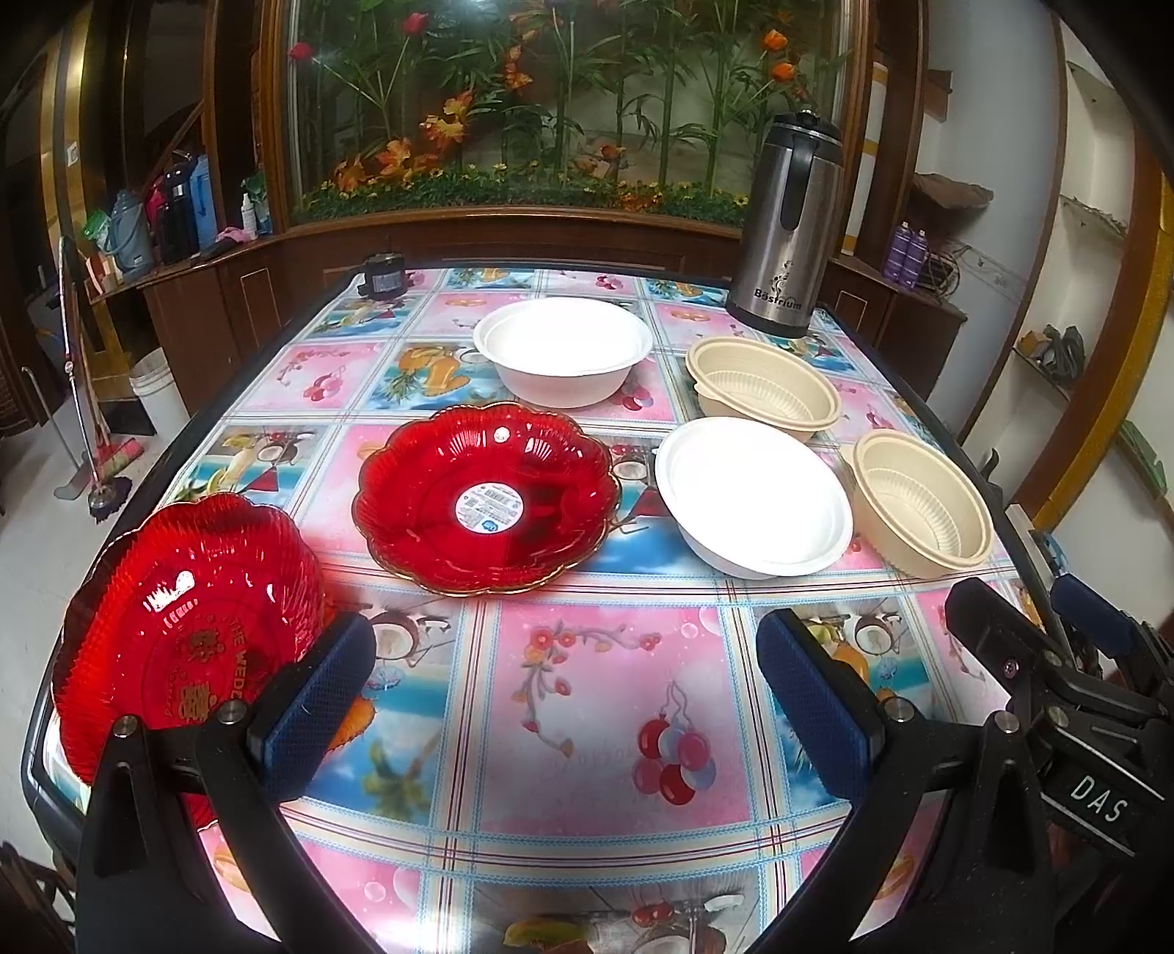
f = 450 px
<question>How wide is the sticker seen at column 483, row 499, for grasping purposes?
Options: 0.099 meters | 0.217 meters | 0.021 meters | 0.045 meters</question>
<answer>0.045 meters</answer>
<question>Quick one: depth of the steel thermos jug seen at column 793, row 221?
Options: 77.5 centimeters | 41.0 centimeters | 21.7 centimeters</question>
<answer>41.0 centimeters</answer>
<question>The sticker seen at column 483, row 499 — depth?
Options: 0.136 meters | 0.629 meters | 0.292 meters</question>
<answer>0.292 meters</answer>
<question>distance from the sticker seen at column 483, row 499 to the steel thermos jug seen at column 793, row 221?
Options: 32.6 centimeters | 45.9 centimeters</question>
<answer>45.9 centimeters</answer>
